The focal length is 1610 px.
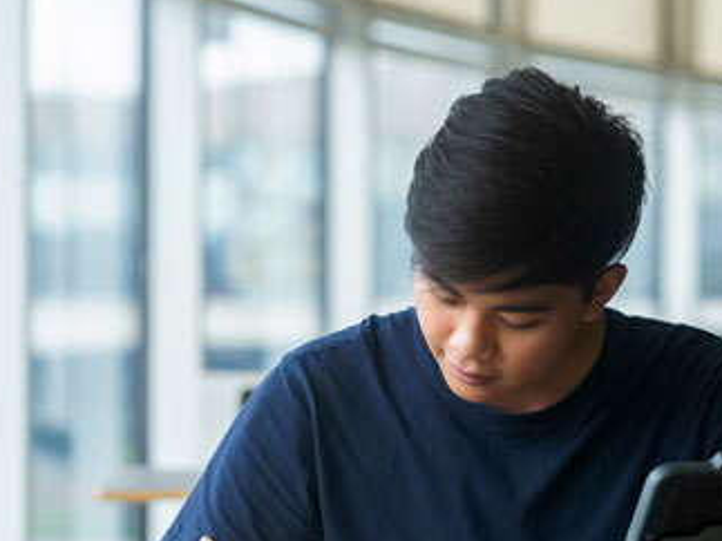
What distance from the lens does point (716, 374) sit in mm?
1680

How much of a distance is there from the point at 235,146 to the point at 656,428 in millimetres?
4283

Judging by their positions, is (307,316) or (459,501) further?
(307,316)

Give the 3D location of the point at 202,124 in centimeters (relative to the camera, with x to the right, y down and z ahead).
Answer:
(-52, -48, 534)

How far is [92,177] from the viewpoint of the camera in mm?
5043

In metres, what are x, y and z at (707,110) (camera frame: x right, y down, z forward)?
(1.97, -0.91, 9.16)

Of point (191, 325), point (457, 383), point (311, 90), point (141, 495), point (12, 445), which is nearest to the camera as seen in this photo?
point (457, 383)

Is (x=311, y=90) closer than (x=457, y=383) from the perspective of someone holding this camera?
No

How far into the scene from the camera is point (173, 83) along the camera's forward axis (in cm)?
534

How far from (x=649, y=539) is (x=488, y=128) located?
0.39 m

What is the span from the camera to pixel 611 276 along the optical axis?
1539mm

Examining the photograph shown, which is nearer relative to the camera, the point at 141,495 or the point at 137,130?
the point at 141,495

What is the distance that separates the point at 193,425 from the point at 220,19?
1443 mm

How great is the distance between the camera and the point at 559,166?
1.43 meters

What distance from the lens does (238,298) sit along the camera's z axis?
5.85 metres

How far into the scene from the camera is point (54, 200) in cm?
479

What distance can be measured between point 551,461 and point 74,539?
352 centimetres

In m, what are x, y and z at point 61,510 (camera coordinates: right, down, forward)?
(-0.89, 0.72, 4.81)

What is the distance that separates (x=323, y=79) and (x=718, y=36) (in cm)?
342

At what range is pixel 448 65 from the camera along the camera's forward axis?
23.7 ft

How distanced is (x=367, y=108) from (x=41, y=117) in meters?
1.95

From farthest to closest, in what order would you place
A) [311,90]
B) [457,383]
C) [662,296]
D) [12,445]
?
[662,296]
[311,90]
[12,445]
[457,383]

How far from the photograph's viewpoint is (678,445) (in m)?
1.65
